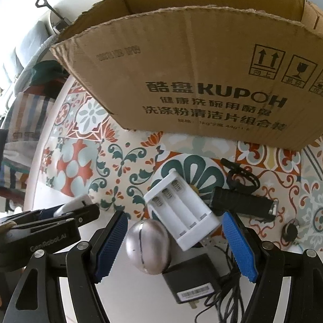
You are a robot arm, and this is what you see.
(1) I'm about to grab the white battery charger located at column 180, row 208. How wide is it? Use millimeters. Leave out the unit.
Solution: 48
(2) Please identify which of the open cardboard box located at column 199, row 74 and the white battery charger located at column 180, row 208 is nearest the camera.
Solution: open cardboard box
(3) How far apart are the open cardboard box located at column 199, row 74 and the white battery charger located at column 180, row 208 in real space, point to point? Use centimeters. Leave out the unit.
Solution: 13
